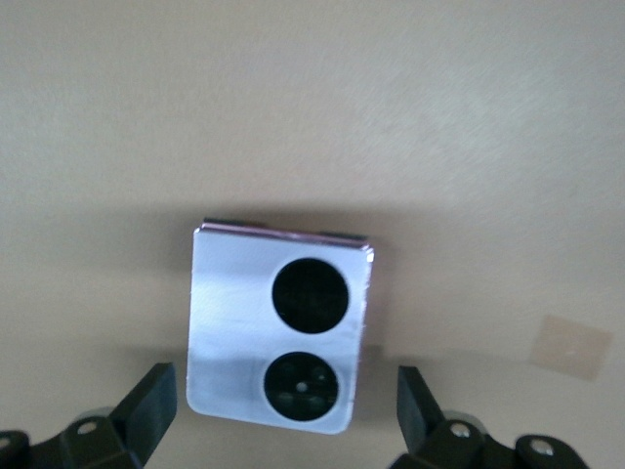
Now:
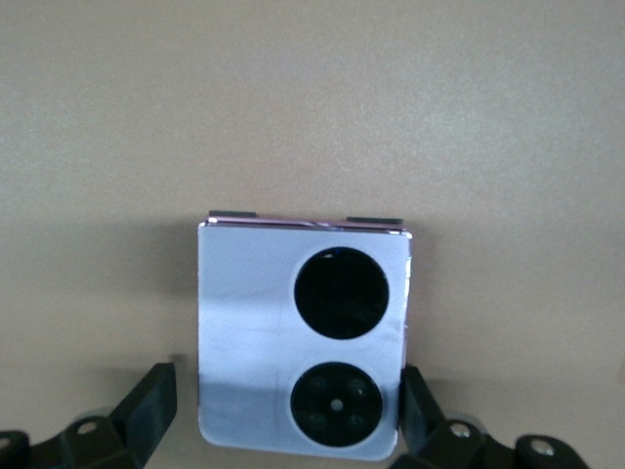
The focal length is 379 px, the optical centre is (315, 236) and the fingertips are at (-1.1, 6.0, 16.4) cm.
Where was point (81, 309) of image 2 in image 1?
[86, 286]
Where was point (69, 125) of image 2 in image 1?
[70, 122]
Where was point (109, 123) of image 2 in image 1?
[107, 122]
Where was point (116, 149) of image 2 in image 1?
[116, 147]
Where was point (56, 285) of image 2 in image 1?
[63, 265]
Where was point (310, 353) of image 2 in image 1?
[282, 343]
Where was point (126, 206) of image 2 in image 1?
[128, 196]
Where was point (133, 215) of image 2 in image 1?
[133, 204]
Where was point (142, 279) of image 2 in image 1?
[143, 259]
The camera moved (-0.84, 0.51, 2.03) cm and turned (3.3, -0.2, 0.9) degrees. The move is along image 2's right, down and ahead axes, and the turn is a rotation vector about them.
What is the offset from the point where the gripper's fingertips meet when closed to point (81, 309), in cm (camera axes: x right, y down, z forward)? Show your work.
In image 1: (86, 286)
Lens distortion: small
Without the rotation = (86, 286) rotated by (-3.3, 0.2, -0.9) degrees = (87, 312)
Parallax in x = 87 − 81 = 6 px, too small to triangulate
Estimated depth ≈ 15.8 cm
Right of the camera = (x − centre x) × depth ÷ focal length = (81 − 315) × 15.8 ÷ 379 = -9.8 cm
Down from the camera = (y − centre y) × depth ÷ focal length = (309 − 236) × 15.8 ÷ 379 = 3.0 cm
From the fingertips = (right, down, depth) − fingertips = (-9.8, 3.0, 15.8) − (-1.1, 6.0, 16.4) = (-8.7, -3.0, -0.6) cm
Between the fingers? no
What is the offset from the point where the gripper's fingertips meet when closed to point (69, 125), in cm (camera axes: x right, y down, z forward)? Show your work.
In image 1: (70, 122)
Lens distortion: small
Without the rotation = (70, 122) rotated by (-3.3, 0.2, -0.9) degrees = (74, 149)
Parallax in y = 149 − 125 = 24 px
Pixels from centre = 149 − 236 = -87 px
Depth = (focal length × move down − pixels from centre × move ahead) ÷ parallax = (379 × 0.51 − (-87) × 2.03) ÷ 24 = (193.29 − (-176.61)) ÷ 24 = 369.9 ÷ 24 = 15.4 cm
Right of the camera = (x − centre x) × depth ÷ focal length = (69 − 315) × 15.4 ÷ 379 = -10.0 cm
Down from the camera = (y − centre y) × depth ÷ focal length = (125 − 236) × 15.4 ÷ 379 = -4.5 cm
From the fingertips = (right, down, depth) − fingertips = (-10.0, -4.5, 15.4) − (-1.1, 6.0, 16.4) = (-8.9, -10.5, -1.0) cm
Between the fingers? no
